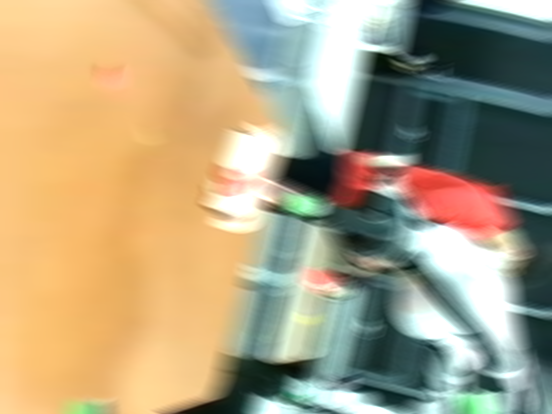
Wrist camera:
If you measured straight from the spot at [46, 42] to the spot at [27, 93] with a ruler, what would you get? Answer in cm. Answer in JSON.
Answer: {"answer_cm": 4.7}
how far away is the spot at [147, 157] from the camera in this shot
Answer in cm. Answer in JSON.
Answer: {"answer_cm": 70.9}
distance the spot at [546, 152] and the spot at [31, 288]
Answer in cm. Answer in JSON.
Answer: {"answer_cm": 371.6}
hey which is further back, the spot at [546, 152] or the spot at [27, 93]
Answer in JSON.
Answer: {"answer": "spot at [546, 152]"}
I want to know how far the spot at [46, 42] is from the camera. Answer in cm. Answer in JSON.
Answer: {"answer_cm": 47.7}
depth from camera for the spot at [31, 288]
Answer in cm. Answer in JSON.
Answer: {"answer_cm": 52.3}
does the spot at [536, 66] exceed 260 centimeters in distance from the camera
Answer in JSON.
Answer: {"answer": true}
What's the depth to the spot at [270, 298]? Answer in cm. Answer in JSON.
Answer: {"answer_cm": 233.1}
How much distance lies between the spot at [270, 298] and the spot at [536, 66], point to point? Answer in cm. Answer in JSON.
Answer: {"answer_cm": 262.1}
